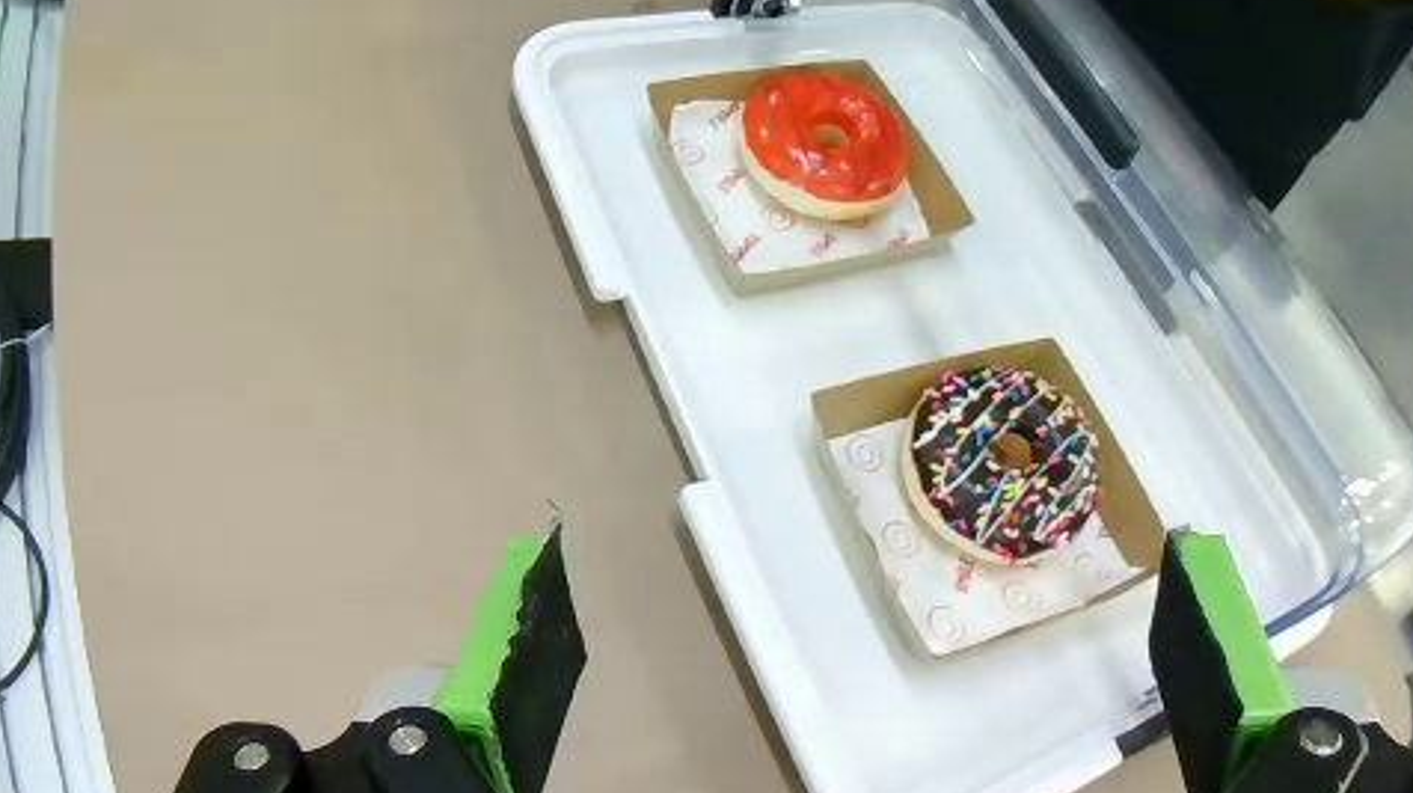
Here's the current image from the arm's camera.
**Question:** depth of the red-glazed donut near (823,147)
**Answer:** 56.6 cm

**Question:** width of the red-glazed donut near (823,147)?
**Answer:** 8.9 cm

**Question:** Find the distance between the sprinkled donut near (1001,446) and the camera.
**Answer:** 47.4 cm

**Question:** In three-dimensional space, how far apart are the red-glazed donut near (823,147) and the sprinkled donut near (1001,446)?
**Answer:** 18.9 cm

